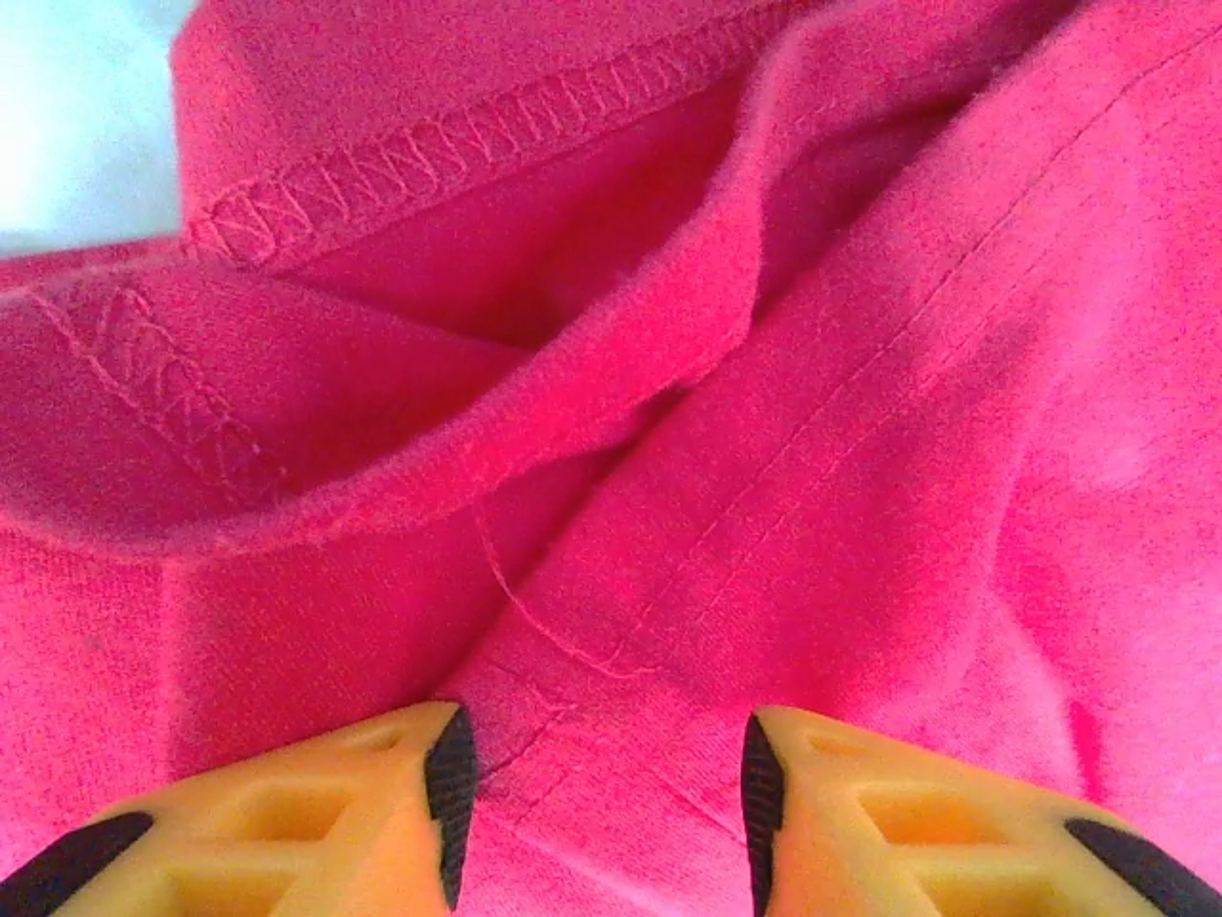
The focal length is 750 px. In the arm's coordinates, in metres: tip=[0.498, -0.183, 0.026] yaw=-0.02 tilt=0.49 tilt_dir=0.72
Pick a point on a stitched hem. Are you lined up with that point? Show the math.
Stitched hem: at (281, 218)
Where the gripper would land: (604, 739)
Offset right in the image ≈ -0.034 m
Offset up in the image ≈ 0.059 m
Image right, in the arm's axes = (cos(yaw), sin(yaw)) = (cos(-0.02), sin(-0.02)) = (1.000, -0.020)
Image up, in the arm's axes = (-sin(yaw), cos(yaw)) = (0.020, 1.000)
Move = offset right × image right + offset up × image up = -0.034 × (1.000, -0.020) + 0.059 × (0.020, 1.000) = (-0.033, 0.060) m
New position = tip + move = (0.498, -0.183) + (-0.033, 0.060) = (0.465, -0.123) m
Length of the move = √((-0.033)² + 0.060²) = 0.068 m
Lined up (within 0.02 m)? 0.068 ≥ 0.02, so no
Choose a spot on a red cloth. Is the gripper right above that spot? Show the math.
Red cloth: at (600, 373)
Where the gripper would land: (604, 739)
Offset right in the image ≈ -0.007 m
Offset up in the image ≈ 0.046 m
Image right, in the arm's axes = (cos(yaw), sin(yaw)) = (cos(-0.02), sin(-0.02)) = (1.000, -0.020)
Image up, in the arm's axes = (-sin(yaw), cos(yaw)) = (0.020, 1.000)
Move = offset right × image right + offset up × image up = -0.007 × (1.000, -0.020) + 0.046 × (0.020, 1.000) = (-0.006, 0.046) m
New position = tip + move = (0.498, -0.183) + (-0.006, 0.046) = (0.492, -0.137) m
Length of the move = √((-0.006)² + 0.046²) = 0.046 m
Lined up (within 0.02 m)? 0.046 ≥ 0.02, so no
